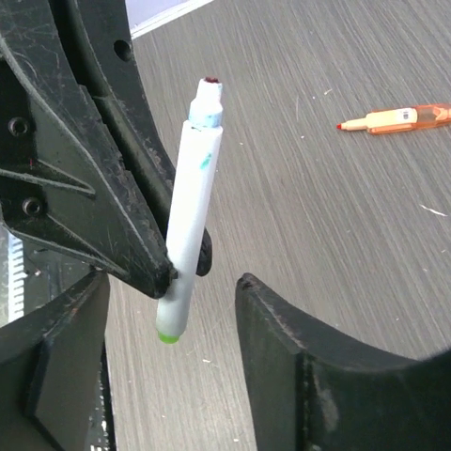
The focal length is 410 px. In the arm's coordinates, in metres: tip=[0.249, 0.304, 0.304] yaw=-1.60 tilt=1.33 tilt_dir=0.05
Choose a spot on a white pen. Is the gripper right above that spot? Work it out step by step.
White pen: at (200, 141)
Going straight down, the gripper lands at: (169, 279)
Offset right in the picture ≈ 0.031 m
Offset up in the picture ≈ 0.009 m
Picture right, in the arm's axes = (cos(yaw), sin(yaw)) = (cos(-1.60), sin(-1.60)) = (-0.029, -1.000)
Picture up, in the arm's axes = (-sin(yaw), cos(yaw)) = (1.000, -0.029)
Move = offset right × picture right + offset up × picture up = 0.031 × (-0.029, -1.000) + 0.009 × (1.000, -0.029) = (0.008, -0.031) m
New position = tip + move = (0.249, 0.304) + (0.008, -0.031) = (0.257, 0.273) m
Length of the move = √(0.008² + (-0.031)²) = 0.032 m
Lined up (within 0.02 m)? 0.032 ≥ 0.02, so no
